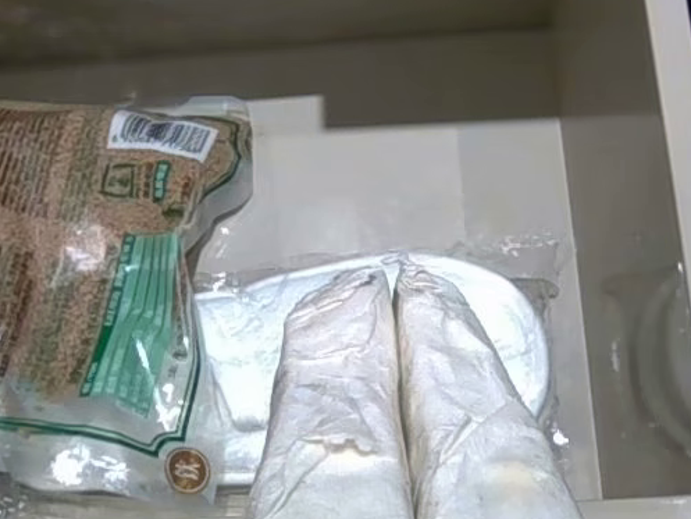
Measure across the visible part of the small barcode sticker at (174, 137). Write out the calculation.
Physical span ~ 5.5 cm
Opposite edges: (110, 129), (214, 143)
Span in the image = sqrt((214 - 110)**2 + (143 - 129)**2) = 105 px
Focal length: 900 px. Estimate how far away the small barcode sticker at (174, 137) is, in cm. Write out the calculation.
Distance from the camera = focal length * physical span / span in the image = 900 * 5.5 / 105 = 47.1 cm
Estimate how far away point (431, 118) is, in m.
0.507
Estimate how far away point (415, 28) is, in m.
0.509
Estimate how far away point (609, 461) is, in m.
0.445
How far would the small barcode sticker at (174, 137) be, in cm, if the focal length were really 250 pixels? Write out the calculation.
Distance from the camera = focal length * physical span / span in the image = 250 * 5.5 / 105 = 13.1 cm
